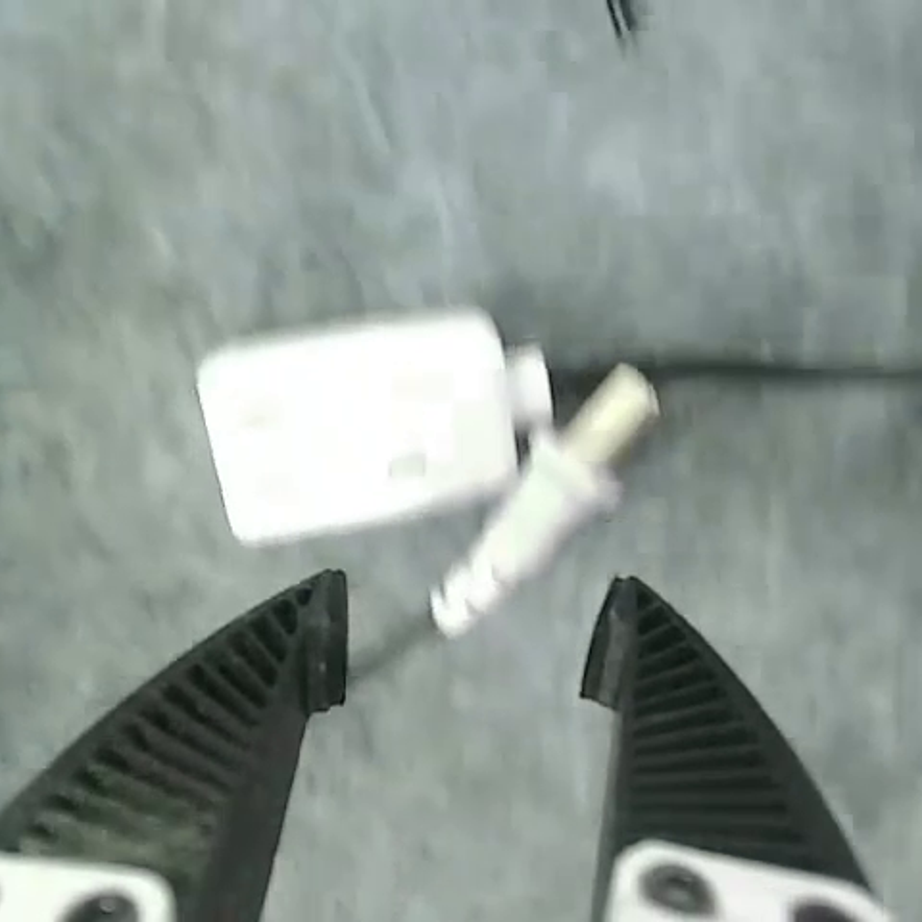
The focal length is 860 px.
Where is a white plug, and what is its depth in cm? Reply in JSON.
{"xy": [569, 485], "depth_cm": 14.5}
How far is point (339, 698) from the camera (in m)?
0.126
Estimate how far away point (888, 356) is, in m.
0.153
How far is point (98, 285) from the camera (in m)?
0.154
